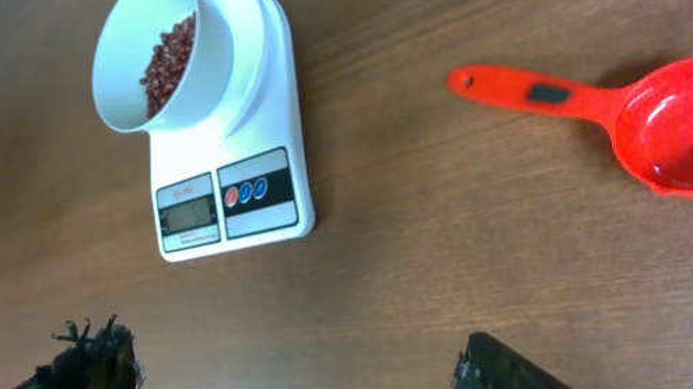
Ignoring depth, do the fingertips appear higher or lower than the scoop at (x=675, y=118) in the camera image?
lower
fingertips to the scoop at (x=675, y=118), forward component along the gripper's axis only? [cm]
12.9 centimeters
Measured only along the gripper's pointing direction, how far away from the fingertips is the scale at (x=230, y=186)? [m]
0.240 meters
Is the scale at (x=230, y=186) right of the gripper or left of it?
left
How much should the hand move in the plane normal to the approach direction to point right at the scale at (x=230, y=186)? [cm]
left: 5.6 centimeters, down: 7.2 centimeters
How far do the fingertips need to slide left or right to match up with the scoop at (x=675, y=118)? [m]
right: 0.169 meters
